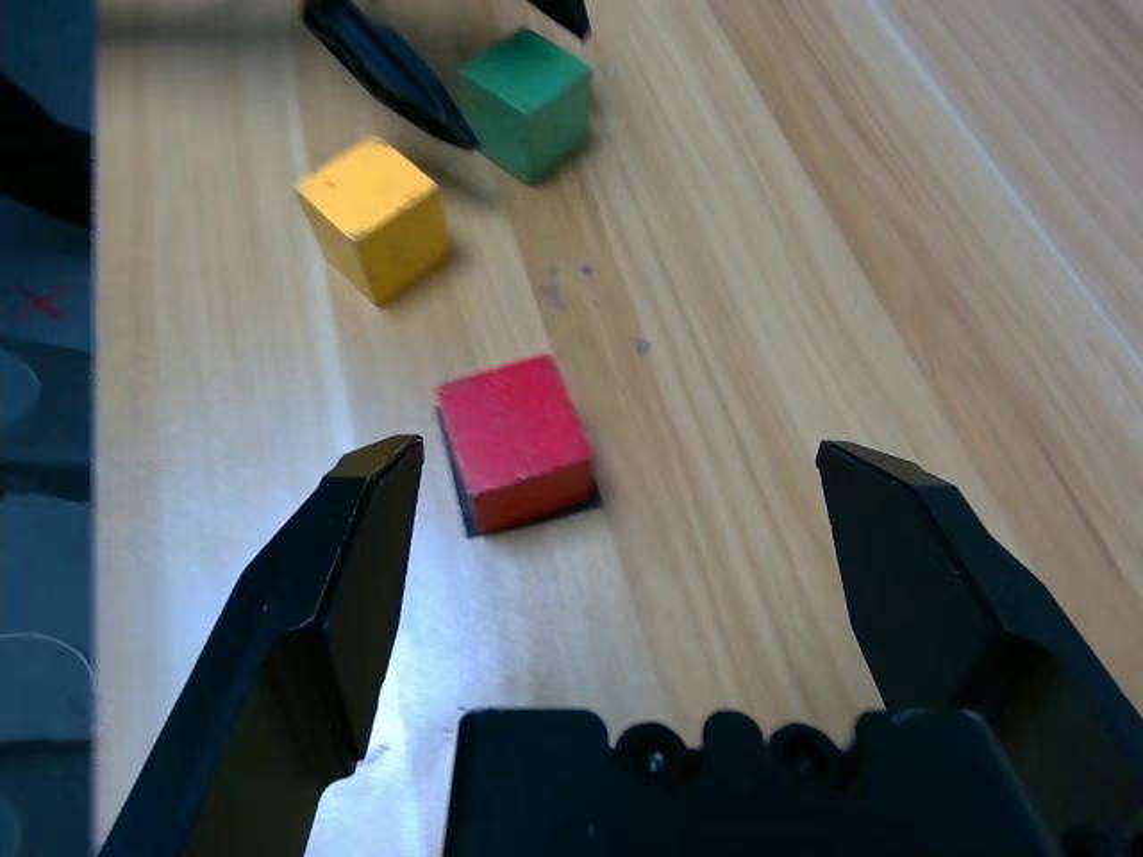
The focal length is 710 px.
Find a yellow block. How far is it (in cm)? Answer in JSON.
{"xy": [375, 213], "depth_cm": 25.8}
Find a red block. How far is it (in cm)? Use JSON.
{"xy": [522, 450], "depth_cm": 21.7}
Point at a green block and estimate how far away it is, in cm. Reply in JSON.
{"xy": [525, 90], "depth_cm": 28.4}
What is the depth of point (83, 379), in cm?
42.9
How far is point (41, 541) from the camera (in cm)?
96.1
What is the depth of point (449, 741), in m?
0.21
